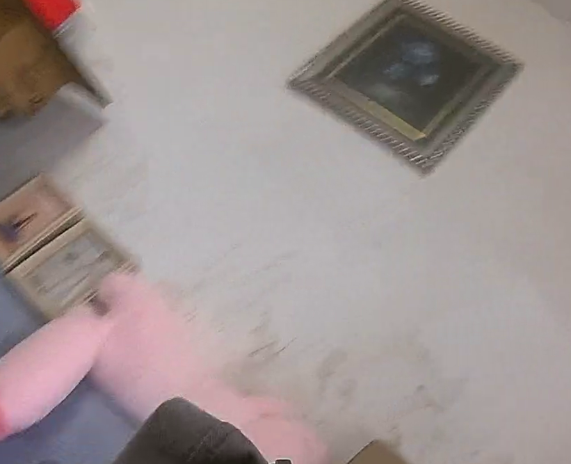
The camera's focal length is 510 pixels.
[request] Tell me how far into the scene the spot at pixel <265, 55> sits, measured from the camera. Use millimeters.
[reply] Looks like 1468 mm.
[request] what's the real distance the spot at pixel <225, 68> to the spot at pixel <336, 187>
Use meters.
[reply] The distance is about 0.518 m.
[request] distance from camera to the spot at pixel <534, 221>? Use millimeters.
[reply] 1172 mm or so.
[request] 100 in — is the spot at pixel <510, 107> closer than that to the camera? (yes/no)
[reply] yes
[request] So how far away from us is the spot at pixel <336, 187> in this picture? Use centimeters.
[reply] The spot at pixel <336, 187> sits about 124.5 cm away.
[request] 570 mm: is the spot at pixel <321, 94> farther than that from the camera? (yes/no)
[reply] yes
